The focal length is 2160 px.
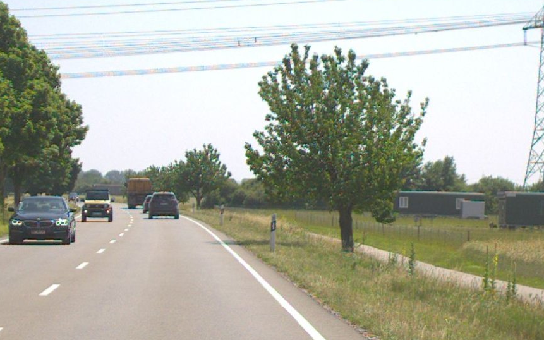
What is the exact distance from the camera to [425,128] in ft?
233

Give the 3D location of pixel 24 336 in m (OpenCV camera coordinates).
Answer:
(-2.64, 1.77, 23.01)

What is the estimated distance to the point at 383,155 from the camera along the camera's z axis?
6961 centimetres

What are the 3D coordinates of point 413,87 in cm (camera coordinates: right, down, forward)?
(461, -267, 7090)

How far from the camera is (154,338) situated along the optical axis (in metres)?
23.0

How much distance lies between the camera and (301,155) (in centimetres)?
6923

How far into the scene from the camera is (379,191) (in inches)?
2710

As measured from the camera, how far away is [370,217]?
71139mm

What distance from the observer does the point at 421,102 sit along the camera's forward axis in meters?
71.0

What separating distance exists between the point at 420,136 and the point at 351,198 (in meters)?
2.97

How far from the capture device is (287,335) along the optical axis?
2342 centimetres

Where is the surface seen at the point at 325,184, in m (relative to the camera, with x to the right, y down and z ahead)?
(1.73, 0.48, 70.78)

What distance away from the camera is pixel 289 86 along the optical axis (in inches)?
2792
